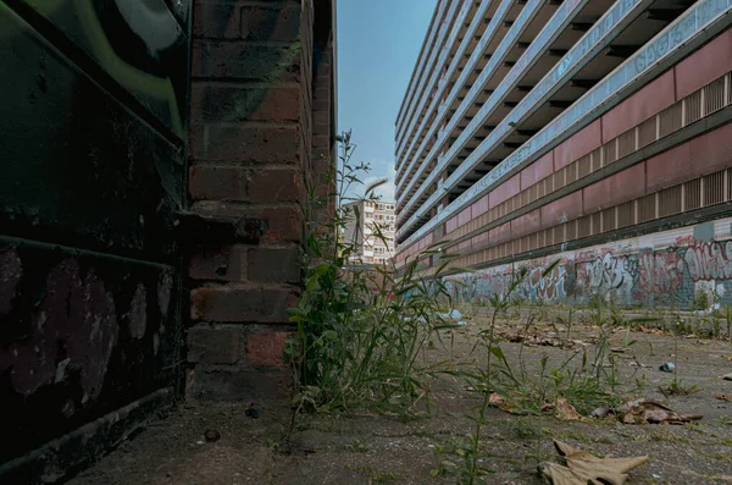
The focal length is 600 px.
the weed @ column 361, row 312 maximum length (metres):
0.6
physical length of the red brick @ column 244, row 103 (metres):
0.2
